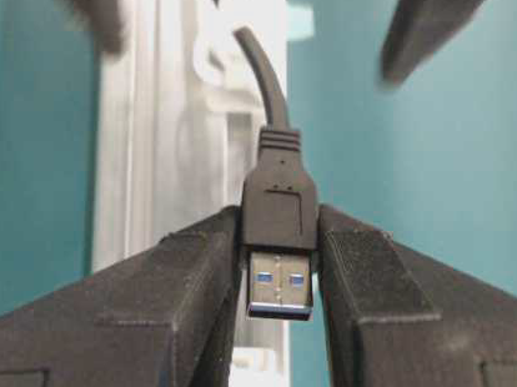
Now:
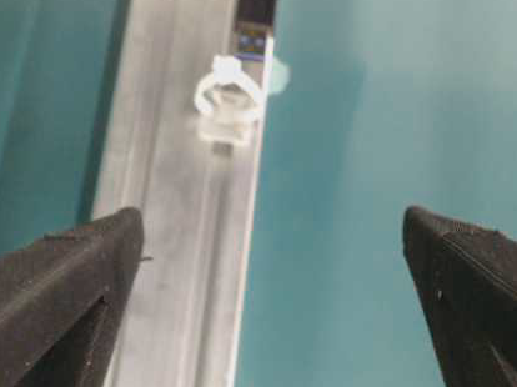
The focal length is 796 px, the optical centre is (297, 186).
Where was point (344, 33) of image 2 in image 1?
[384, 197]
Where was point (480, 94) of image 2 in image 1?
out of view
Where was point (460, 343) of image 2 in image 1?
on the gripper
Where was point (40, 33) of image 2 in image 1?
out of view
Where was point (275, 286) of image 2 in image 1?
out of view
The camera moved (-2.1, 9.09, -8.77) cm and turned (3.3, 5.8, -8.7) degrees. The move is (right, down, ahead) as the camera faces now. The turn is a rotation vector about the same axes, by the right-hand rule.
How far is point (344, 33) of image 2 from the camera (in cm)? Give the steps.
Same point in image 1: (384, 197)
Lens distortion: small
With the camera's turn undone = (384, 197) rotated by (-3.3, -5.8, 8.7) degrees = (297, 250)
Shift in y = 250 − 33 = 217 px
Pixels from centre = 250 − 186 = 64 px
Depth = (focal length × move down − pixels from centre × move ahead) ÷ shift = (796 × 9.09 − 64 × (-8.77)) ÷ 217 = (7235.64 − (-561.28)) ÷ 217 = 7796.92 ÷ 217 = 35.9 cm
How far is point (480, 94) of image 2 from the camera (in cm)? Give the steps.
Same point in image 1: out of view, so can't triangulate
Depth ≈ 36.2 cm
